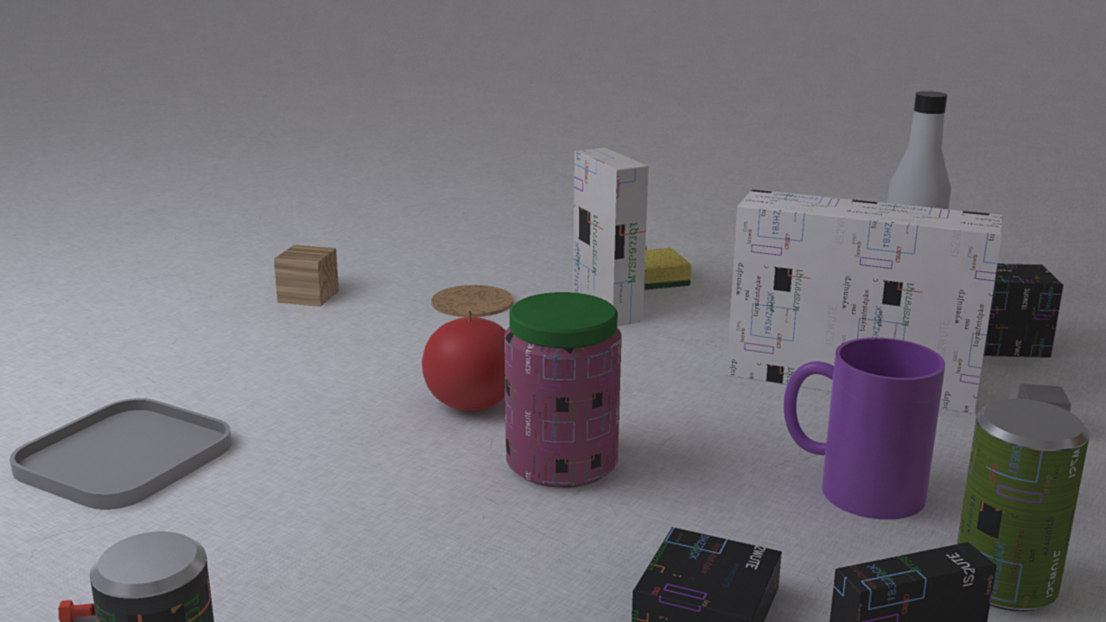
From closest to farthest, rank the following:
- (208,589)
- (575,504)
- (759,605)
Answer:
1. (208,589)
2. (759,605)
3. (575,504)

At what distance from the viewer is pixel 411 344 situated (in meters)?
1.146

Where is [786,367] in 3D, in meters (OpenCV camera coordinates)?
(0.211, 0.051, 1.057)

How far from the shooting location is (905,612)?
26.11 inches

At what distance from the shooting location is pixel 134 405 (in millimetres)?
998

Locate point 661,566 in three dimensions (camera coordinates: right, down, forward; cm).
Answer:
(6.8, 16.1, 73.9)

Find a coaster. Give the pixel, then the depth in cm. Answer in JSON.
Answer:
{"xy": [472, 300], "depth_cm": 125.0}

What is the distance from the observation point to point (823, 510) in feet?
2.821

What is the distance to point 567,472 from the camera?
87.6 centimetres

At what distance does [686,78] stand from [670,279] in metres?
1.333

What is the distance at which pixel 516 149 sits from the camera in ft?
6.273

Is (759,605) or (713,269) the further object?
(713,269)

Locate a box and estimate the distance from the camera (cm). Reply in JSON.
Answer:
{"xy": [1023, 312], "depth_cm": 111.0}

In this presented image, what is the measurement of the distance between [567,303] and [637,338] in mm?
287

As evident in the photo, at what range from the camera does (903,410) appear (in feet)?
2.678

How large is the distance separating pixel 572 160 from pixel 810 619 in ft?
3.924

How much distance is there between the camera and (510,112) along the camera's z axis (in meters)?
2.181

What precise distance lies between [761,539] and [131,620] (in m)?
0.443

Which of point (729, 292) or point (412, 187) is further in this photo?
point (412, 187)
